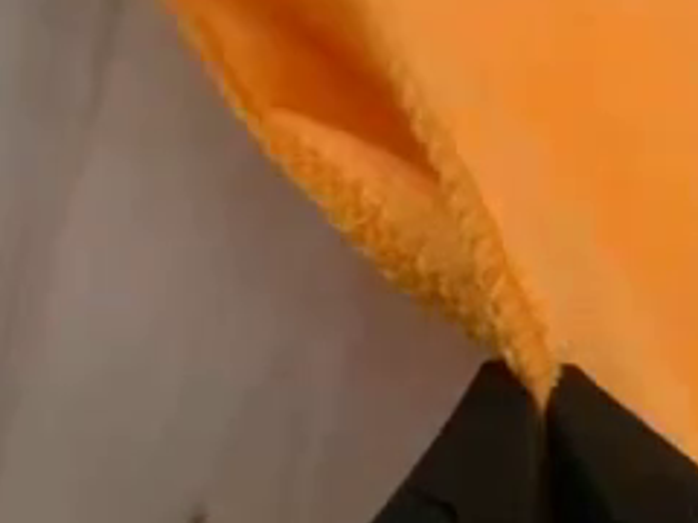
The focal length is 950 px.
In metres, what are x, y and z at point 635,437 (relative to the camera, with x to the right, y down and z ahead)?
(0.026, 0.016, 0.082)

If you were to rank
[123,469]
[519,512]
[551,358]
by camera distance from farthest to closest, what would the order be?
[123,469], [551,358], [519,512]

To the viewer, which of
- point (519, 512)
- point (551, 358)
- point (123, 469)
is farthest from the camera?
point (123, 469)

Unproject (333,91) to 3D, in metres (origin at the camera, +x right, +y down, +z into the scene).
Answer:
(-0.002, -0.024, 0.137)

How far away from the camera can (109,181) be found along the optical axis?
0.492 ft

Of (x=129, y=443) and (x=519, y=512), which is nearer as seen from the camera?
(x=519, y=512)

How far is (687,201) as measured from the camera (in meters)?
0.151

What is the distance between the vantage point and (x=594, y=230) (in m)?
0.148

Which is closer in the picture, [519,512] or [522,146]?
[519,512]

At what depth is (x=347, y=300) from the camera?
0.149m

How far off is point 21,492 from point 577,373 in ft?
0.278

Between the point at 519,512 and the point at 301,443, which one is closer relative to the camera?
the point at 519,512

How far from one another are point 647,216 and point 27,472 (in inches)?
4.01

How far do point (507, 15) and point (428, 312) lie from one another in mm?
51

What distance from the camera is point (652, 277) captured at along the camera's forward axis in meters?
0.148

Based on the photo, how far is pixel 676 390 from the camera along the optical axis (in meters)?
0.144

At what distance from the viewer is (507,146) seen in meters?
0.148

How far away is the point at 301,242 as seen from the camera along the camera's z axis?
150mm

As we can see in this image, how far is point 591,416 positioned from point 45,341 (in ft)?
0.292

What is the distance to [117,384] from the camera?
0.474ft

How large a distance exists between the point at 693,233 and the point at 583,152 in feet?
0.074

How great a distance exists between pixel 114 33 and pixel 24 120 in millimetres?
20

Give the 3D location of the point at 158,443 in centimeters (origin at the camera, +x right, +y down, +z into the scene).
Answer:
(-2.8, 2.7, 14.3)
